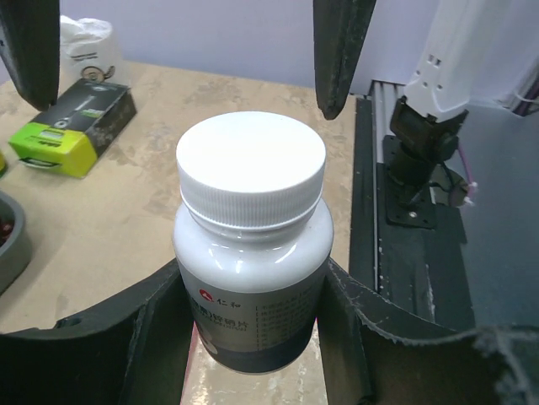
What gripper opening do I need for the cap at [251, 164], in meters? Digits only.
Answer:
0.035
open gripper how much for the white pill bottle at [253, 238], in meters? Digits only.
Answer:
0.046
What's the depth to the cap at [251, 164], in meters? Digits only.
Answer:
0.079
